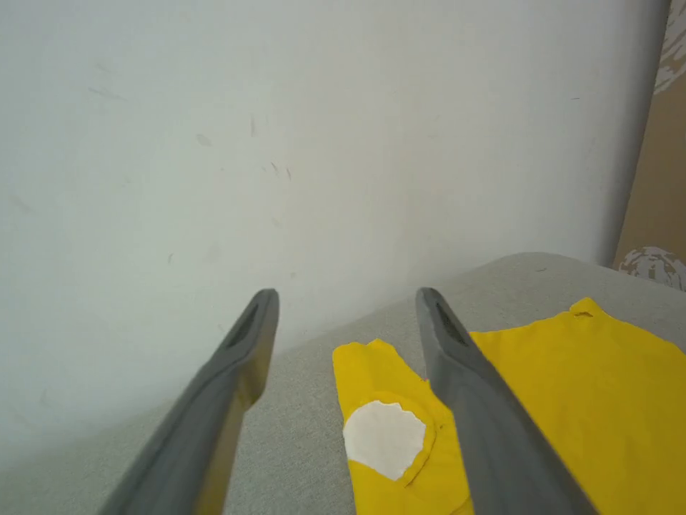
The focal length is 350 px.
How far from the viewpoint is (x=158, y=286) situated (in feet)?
1.563

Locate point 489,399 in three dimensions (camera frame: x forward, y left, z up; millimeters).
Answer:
(66, -28, -27)

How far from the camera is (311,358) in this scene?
40.9 cm

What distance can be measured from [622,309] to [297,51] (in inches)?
20.55

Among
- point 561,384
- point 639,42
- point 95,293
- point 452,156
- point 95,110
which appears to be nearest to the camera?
point 561,384

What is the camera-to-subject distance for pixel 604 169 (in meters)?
0.839

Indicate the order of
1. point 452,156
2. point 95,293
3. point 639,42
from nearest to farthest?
1. point 95,293
2. point 452,156
3. point 639,42

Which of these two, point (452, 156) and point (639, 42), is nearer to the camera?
point (452, 156)

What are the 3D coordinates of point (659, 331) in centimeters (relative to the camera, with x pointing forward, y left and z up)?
(36.8, -35.2, -8.3)

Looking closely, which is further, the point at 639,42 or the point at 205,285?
the point at 639,42

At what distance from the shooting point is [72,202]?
40.3 centimetres

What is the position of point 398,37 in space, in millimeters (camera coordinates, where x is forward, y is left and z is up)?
(492, -79, 316)

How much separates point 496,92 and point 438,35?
15.8 cm

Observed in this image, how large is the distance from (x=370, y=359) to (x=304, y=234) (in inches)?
9.37

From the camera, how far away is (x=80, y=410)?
1.599ft

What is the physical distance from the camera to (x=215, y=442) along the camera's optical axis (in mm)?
64

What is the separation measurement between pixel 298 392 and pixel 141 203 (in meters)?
0.291

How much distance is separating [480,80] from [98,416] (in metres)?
0.778

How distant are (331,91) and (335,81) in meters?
0.013

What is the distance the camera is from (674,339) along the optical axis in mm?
355

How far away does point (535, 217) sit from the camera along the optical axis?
77.3 cm

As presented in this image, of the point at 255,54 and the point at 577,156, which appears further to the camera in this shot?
the point at 577,156

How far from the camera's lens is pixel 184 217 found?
18.08 inches
